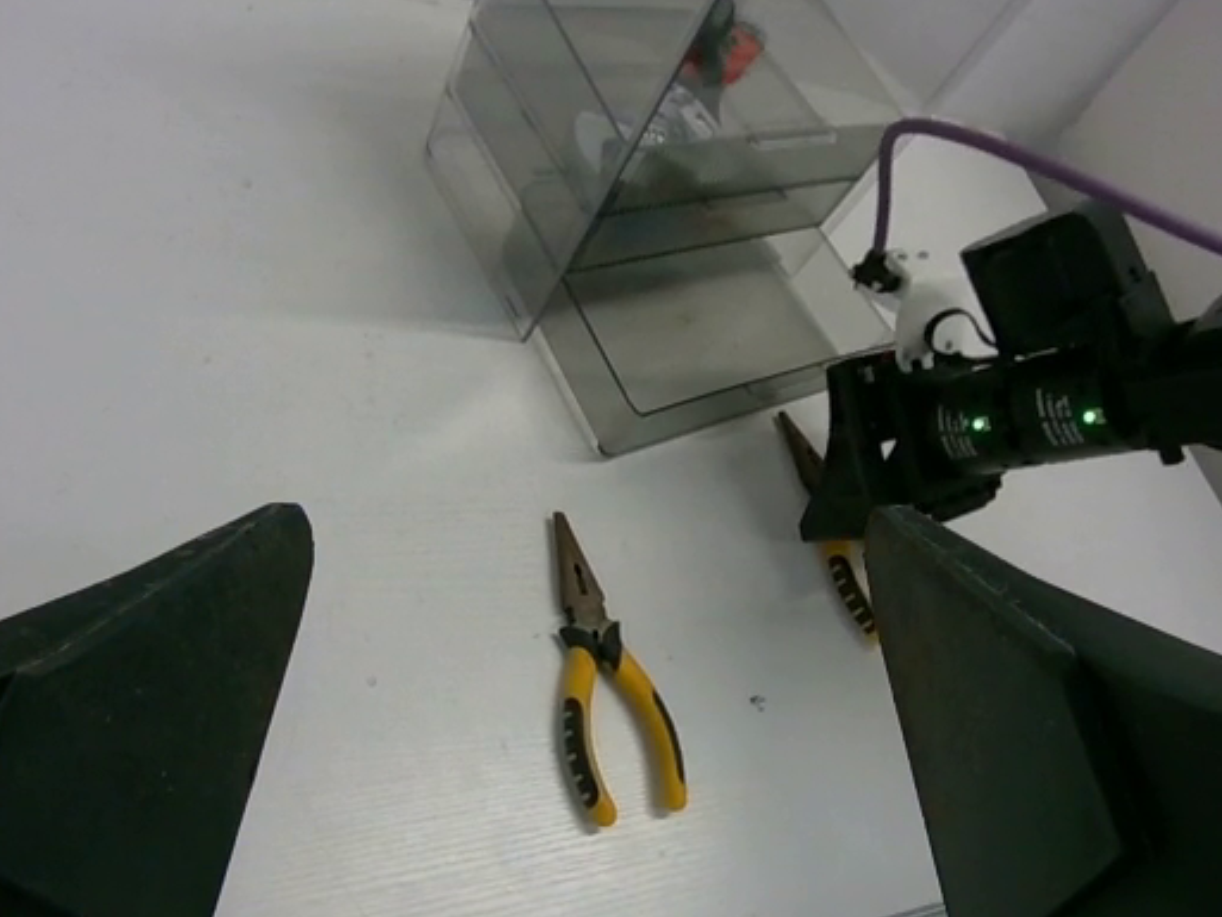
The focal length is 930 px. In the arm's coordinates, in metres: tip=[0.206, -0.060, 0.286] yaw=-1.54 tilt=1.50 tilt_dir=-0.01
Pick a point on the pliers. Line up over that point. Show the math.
Pliers: at (594, 639)
Going straight down, the gripper lands at: (312, 847)
Error right in the image ≈ 0.118 m
Error up in the image ≈ 0.103 m
Image right, in the arm's axes = (cos(yaw), sin(yaw)) = (cos(-1.54), sin(-1.54)) = (0.031, -1.000)
Image up, in the arm's axes = (-sin(yaw), cos(yaw)) = (1.000, 0.031)
Move = error right × image right + error up × image up = 0.118 × (0.031, -1.000) + 0.103 × (1.000, 0.031) = (0.107, -0.115) m
Target = tip + move = (0.206, -0.060) + (0.107, -0.115) = (0.313, -0.175) m
Length of the move = √(0.107² + (-0.115)²) = 0.157 m
Lined up before moving (within 0.02 m)? 0.157 ≥ 0.02, so no
